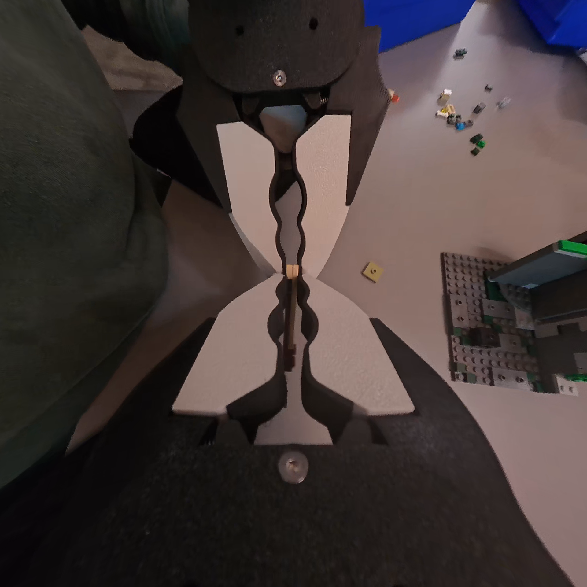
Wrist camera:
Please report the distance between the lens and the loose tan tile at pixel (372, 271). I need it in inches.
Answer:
Approximately 9.5 in.
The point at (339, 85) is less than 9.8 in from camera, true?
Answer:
Yes
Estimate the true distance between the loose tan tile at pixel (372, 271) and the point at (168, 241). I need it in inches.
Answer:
I get 7.9 in.
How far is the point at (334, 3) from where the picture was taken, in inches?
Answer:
Depth: 3.9 in.
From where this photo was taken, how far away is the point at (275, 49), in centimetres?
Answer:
The depth is 10.4 cm.
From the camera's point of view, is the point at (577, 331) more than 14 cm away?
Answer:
Yes
